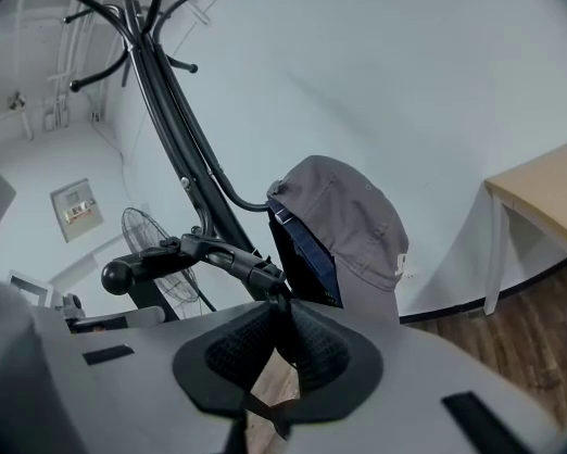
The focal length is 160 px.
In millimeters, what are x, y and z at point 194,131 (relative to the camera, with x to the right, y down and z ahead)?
(-110, -118, 172)

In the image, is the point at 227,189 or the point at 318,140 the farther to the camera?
the point at 318,140

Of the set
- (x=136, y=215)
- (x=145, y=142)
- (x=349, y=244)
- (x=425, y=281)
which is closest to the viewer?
(x=349, y=244)

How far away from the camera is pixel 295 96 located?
56.0 cm

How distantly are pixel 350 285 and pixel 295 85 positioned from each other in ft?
2.425

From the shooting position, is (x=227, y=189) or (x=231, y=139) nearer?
(x=227, y=189)

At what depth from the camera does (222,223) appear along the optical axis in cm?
18.9

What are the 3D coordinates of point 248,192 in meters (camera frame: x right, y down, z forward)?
(-0.188, -0.181, 0.850)

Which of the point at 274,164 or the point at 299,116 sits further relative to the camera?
the point at 274,164

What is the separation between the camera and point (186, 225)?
1306 millimetres

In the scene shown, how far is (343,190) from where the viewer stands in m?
0.177

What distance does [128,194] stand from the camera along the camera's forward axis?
1.705 m

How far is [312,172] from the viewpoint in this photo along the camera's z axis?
18.8 centimetres

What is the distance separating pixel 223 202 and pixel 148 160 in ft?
5.541

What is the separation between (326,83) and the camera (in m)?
0.499

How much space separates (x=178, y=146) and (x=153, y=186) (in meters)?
1.650

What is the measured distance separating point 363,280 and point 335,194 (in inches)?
4.16

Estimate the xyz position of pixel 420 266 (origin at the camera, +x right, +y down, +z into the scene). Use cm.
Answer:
(63.4, 18.9, 62.9)

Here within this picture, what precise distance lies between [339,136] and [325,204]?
1.761ft

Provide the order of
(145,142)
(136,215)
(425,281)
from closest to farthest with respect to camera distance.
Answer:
(425,281) < (145,142) < (136,215)

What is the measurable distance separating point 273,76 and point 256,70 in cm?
9.8

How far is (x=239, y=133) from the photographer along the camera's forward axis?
0.726 meters

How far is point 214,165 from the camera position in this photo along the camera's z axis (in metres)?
0.185
